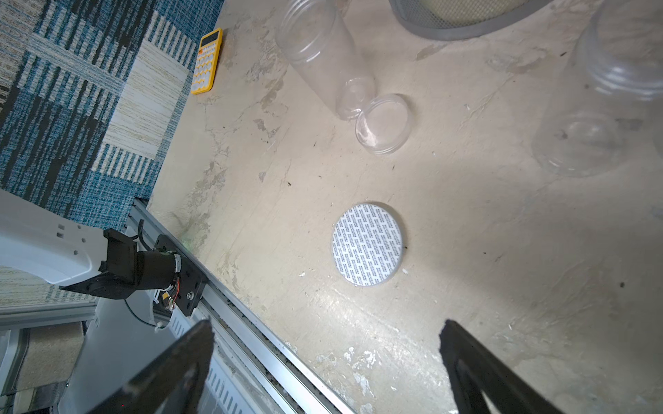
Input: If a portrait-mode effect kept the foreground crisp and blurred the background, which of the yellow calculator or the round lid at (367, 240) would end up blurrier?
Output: The yellow calculator.
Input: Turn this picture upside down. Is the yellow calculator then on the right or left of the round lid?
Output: Right.
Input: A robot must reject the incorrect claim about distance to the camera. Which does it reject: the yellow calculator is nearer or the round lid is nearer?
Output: The yellow calculator is nearer.
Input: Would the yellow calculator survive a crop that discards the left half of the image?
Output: No.
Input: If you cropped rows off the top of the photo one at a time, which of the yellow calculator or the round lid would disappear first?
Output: The yellow calculator.
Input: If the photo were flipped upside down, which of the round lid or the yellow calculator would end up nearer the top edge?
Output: The round lid.
